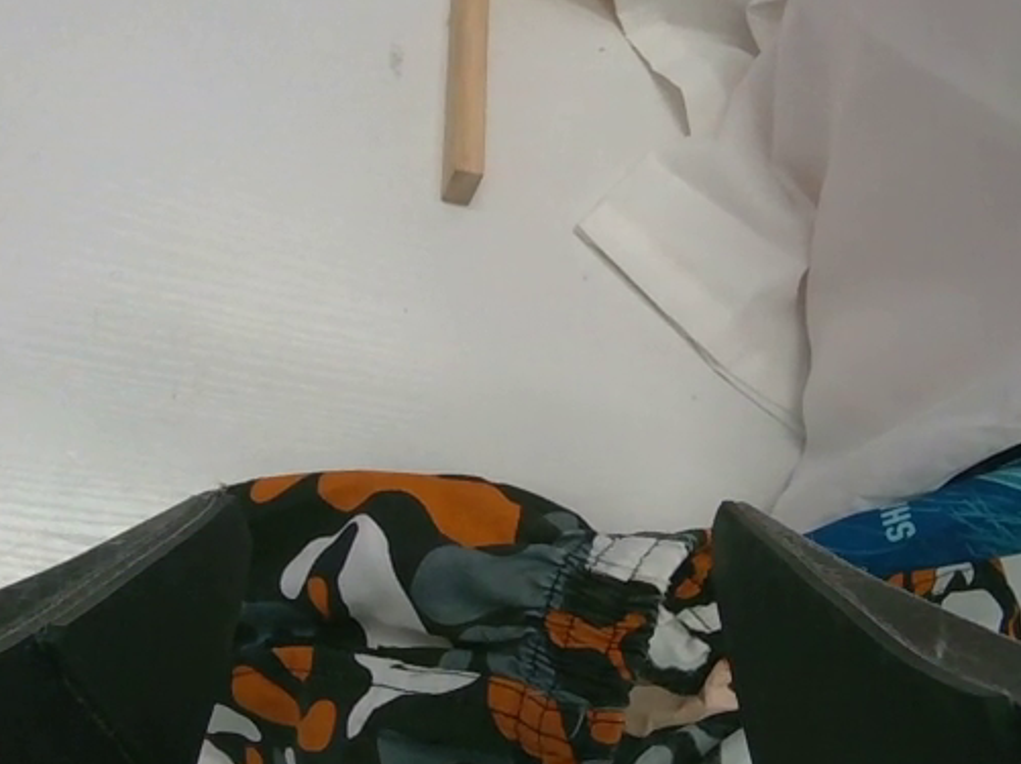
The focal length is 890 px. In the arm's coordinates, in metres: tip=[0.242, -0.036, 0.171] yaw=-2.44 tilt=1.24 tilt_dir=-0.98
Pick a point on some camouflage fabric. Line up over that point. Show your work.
Camouflage fabric: pixel (463, 626)
Spot straight below the gripper: (398, 574)
Gap right in the image ≈ 0.015 m
Gap up in the image ≈ -0.011 m
Image right, in the arm's axes = (cos(yaw), sin(yaw)) = (cos(-2.44), sin(-2.44)) = (-0.764, -0.645)
Image up, in the arm's axes = (-sin(yaw), cos(yaw)) = (0.645, -0.764)
Move = gap right × image right + gap up × image up = 0.015 × (-0.764, -0.645) + (-0.011) × (0.645, -0.764) = (-0.019, -0.001) m
Target = tip + move = (0.242, -0.036) + (-0.019, -0.001) = (0.223, -0.037) m
Length of the move = √((-0.019)² + (-0.001)²) = 0.019 m
Already lined up (within 0.02 m)? 0.019 < 0.02, so yes
